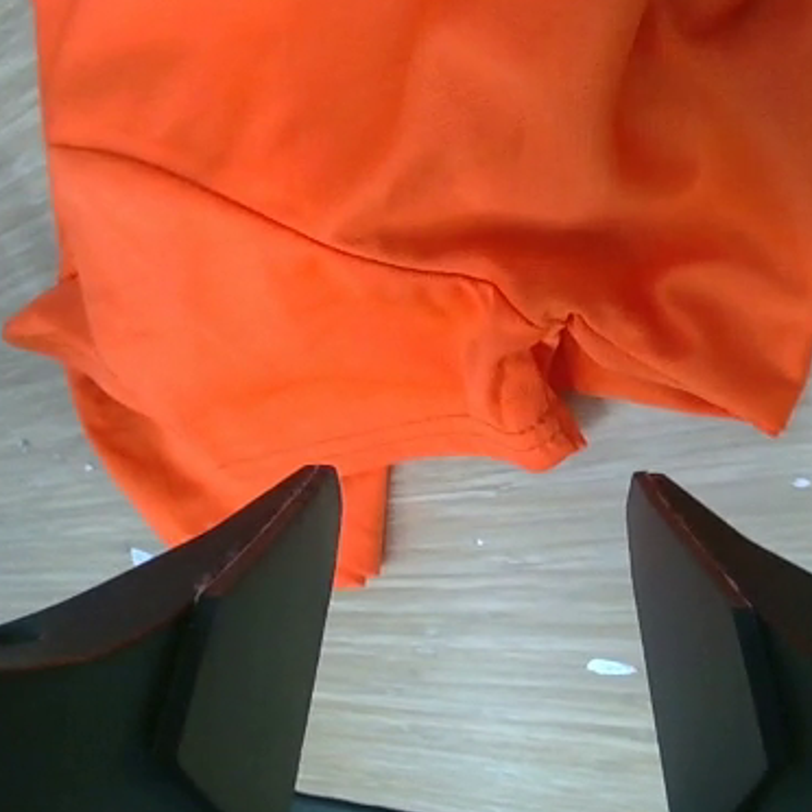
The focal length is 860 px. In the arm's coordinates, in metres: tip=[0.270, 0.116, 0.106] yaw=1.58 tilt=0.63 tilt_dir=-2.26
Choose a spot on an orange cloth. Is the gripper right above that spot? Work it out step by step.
Orange cloth: pixel (431, 147)
Spot straight below the gripper: (623, 343)
Error right in the image ≈ -0.044 m
Error up in the image ≈ 0.043 m
Image right, in the arm's axes = (cos(yaw), sin(yaw)) = (cos(1.58), sin(1.58)) = (-0.009, 1.000)
Image up, in the arm's axes = (-sin(yaw), cos(yaw)) = (-1.000, -0.009)
Move = error right × image right + error up × image up = -0.044 × (-0.009, 1.000) + 0.043 × (-1.000, -0.009) = (-0.043, -0.044) m
Target = tip + move = (0.270, 0.116) + (-0.043, -0.044) = (0.227, 0.072) m
Distance to move = √((-0.043)² + (-0.044)²) = 0.062 m
Lined up (within 0.02 m)? 0.062 ≥ 0.02, so no
